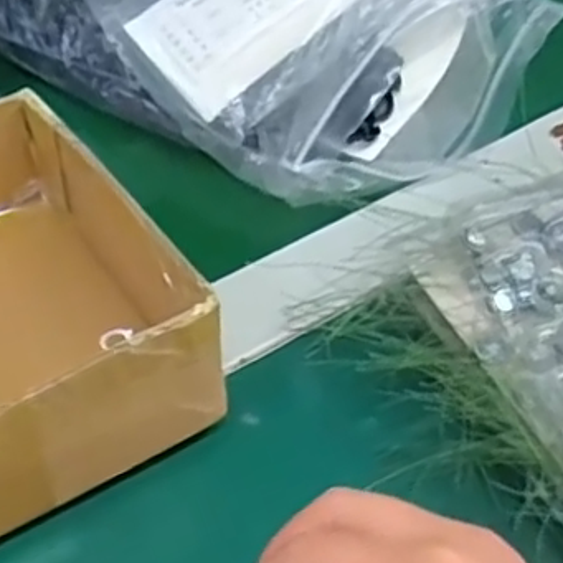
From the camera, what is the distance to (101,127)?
47.4 cm

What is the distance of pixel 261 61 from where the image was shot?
16.86 inches

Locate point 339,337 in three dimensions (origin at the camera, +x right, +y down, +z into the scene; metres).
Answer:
(0.022, 0.022, 0.361)

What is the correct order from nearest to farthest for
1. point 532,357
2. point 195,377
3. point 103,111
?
point 195,377 < point 532,357 < point 103,111

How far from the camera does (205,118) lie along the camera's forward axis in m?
0.43

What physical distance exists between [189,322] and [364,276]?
10.6 cm

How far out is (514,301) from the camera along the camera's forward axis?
363 millimetres

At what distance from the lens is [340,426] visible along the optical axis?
0.35m

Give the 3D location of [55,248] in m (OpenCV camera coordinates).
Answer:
(-0.097, -0.014, 0.393)

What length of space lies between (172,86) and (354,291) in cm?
13.9

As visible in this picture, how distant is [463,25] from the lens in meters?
0.49

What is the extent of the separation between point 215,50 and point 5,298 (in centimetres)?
15.4

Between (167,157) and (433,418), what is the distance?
20.8cm

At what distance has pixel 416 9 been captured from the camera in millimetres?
405

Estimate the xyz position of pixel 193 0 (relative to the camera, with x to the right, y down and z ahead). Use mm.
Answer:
(-43, -135, 459)

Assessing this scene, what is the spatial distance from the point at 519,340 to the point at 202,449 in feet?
0.41

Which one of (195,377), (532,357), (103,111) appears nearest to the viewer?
(195,377)

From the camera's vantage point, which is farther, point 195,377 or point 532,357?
point 532,357

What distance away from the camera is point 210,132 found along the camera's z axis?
0.43m

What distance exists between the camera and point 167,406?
1.014 ft

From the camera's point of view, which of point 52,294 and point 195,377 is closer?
point 195,377

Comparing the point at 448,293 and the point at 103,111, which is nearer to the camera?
the point at 448,293

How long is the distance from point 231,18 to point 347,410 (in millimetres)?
201
